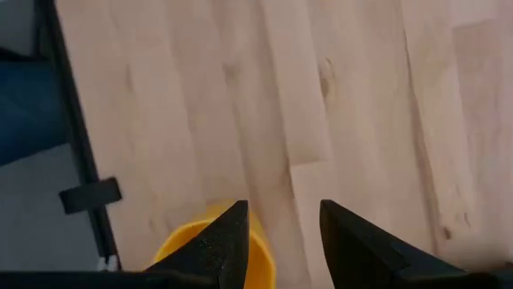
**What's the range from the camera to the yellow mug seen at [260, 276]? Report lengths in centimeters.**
21.0 cm.

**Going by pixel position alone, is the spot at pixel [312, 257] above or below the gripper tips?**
Below.

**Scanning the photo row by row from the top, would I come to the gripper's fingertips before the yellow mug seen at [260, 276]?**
Yes.

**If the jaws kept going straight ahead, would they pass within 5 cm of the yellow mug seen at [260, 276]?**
No.

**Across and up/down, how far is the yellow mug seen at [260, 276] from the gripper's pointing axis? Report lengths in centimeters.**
Left: 1.1 cm / down: 9.6 cm.

